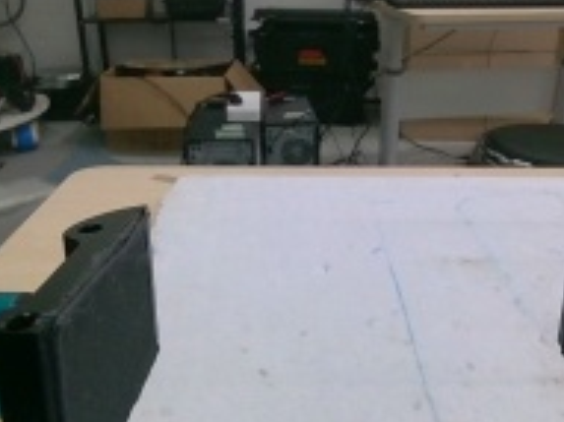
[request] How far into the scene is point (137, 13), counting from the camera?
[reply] 299.4 centimetres, roughly.
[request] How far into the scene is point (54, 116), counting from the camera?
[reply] 300.9 centimetres, roughly.
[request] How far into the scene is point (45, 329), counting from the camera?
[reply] 7.2 centimetres, roughly.
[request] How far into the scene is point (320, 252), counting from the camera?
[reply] 36.6 centimetres, roughly.
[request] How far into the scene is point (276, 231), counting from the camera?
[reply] 39.3 centimetres, roughly.
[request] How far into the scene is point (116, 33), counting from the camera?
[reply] 320.1 centimetres, roughly.
